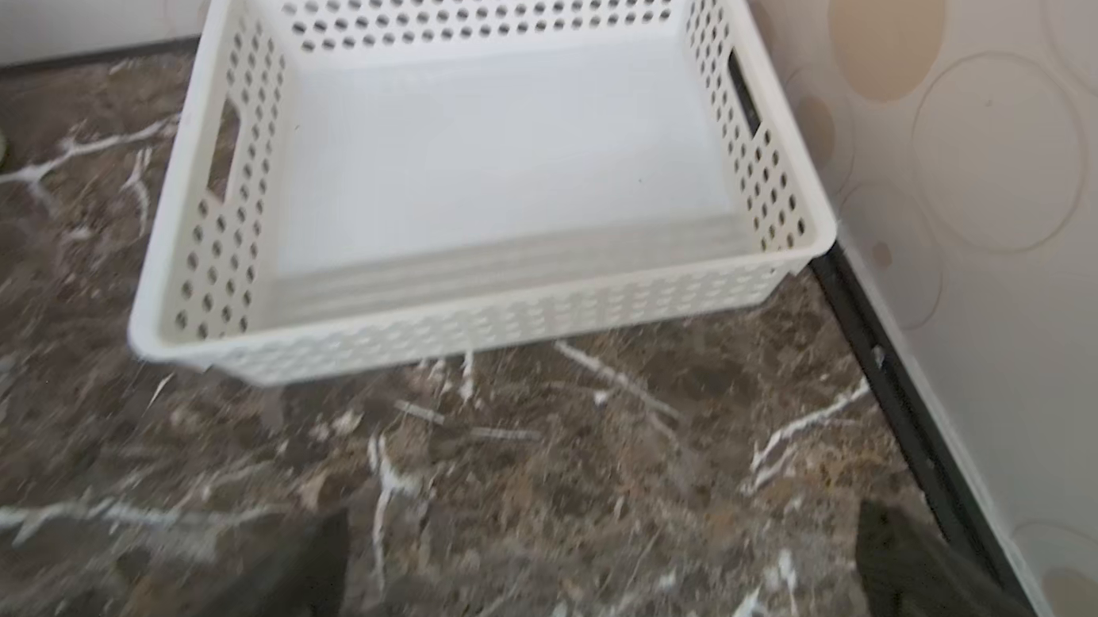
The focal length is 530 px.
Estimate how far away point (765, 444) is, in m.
0.308
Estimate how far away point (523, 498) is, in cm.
28.9
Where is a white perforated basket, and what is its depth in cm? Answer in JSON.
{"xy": [483, 155], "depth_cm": 38.5}
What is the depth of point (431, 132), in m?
0.392
